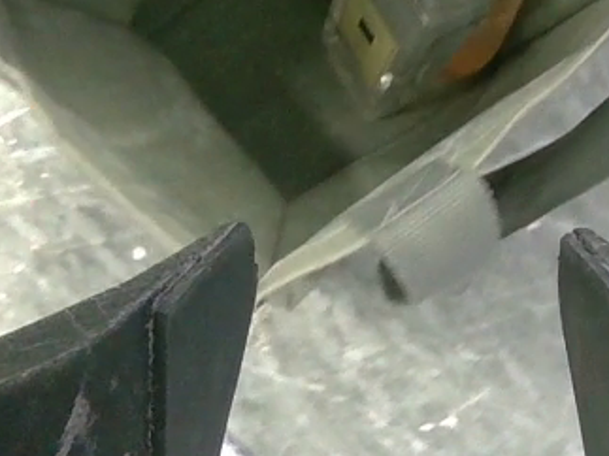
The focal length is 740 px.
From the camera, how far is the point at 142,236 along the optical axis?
1.623ft

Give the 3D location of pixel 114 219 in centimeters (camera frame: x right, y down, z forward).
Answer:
(-11.7, -0.7, 49.6)

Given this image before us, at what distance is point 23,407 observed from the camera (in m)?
0.069

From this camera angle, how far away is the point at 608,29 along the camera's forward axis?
237 mm

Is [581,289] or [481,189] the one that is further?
[481,189]

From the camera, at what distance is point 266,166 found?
0.506 meters

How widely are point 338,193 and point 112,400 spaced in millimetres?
363

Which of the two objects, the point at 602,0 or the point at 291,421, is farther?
the point at 291,421

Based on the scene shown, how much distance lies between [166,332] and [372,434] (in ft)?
1.356

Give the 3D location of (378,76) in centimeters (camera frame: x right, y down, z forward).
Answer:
(4.5, -9.4, 45.1)

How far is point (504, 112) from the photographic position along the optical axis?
0.851ft

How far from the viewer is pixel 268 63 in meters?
0.516

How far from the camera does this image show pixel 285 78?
1.693 feet

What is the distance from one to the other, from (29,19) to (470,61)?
244 mm

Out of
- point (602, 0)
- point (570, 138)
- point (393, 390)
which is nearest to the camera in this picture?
point (570, 138)

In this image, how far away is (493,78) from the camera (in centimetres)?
45.7

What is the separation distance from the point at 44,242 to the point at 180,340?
0.410 meters

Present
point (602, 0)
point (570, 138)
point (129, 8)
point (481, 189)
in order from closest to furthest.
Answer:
point (481, 189) < point (570, 138) < point (602, 0) < point (129, 8)

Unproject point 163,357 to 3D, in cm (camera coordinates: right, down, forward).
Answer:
(-1.7, 1.6, 9.9)

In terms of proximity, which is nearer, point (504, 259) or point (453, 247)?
point (453, 247)

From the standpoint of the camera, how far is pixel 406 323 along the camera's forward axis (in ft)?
1.647

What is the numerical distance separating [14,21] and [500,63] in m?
0.279

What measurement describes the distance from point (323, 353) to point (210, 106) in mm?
179
